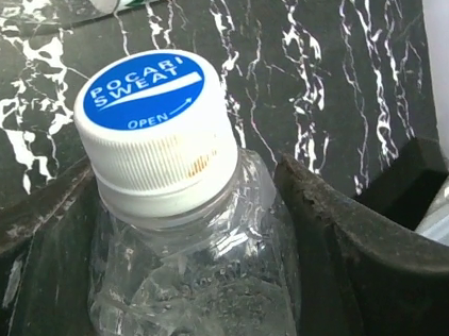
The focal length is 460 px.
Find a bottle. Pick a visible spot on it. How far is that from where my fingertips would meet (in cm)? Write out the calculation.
Where the fingertips would meet: pixel (196, 164), depth ≈ 14.9 cm
Bottle: pixel (193, 294), depth ≈ 11.3 cm
Ahead = object depth − fingertip depth = 11.3 − 14.9 = -3.6 cm
Right of the fingertips ≈ 0.0 cm
Down from the fingertips ≈ 2.7 cm
Distance = √(ahead² + right² + down²) = √((-3.6)² + 0.0² + 2.7²) = 4.5 cm
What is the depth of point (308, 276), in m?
0.104
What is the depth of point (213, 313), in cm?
11.3
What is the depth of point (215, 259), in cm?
11.2
